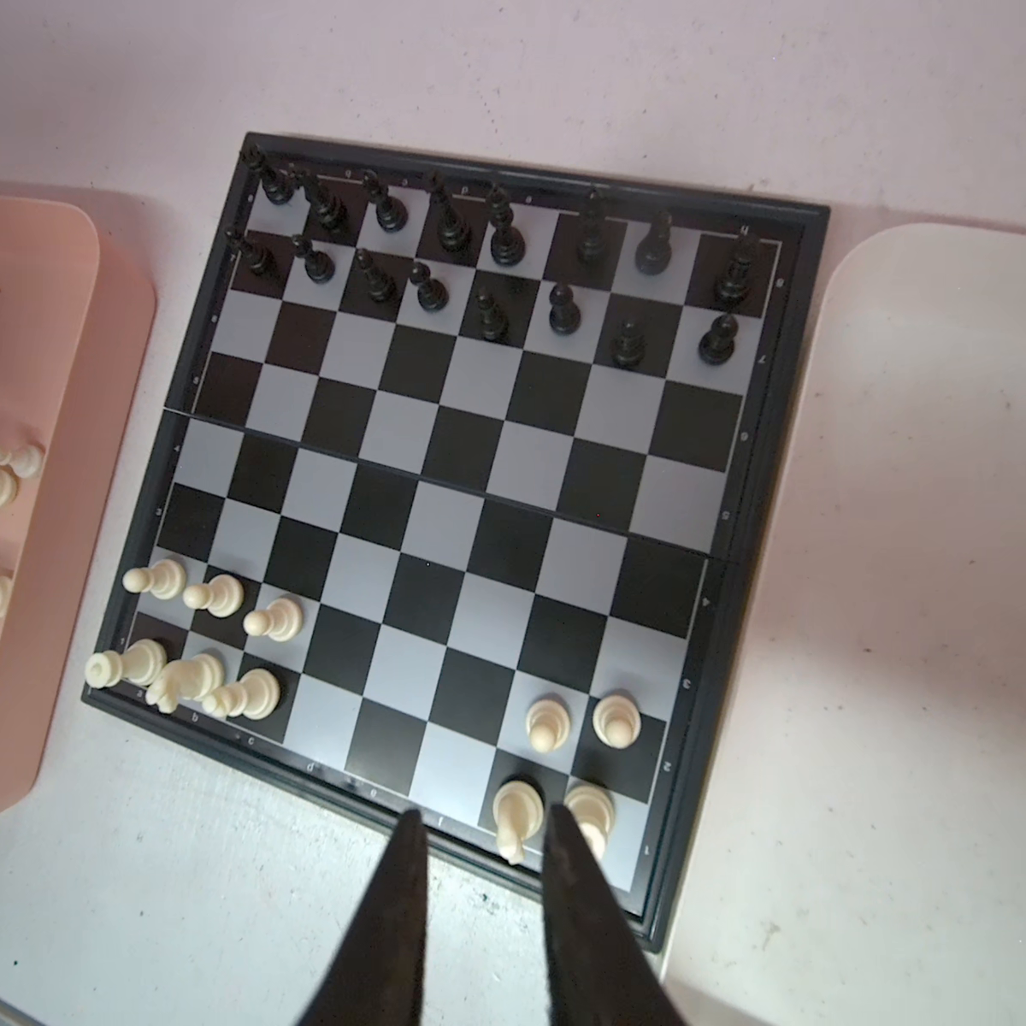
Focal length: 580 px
Determine the 3D coordinates of the black pawn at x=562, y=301 in the camera frame, defined as x right, y down, z forward, and express them in inches. [1.2, -2.8, 8.1]
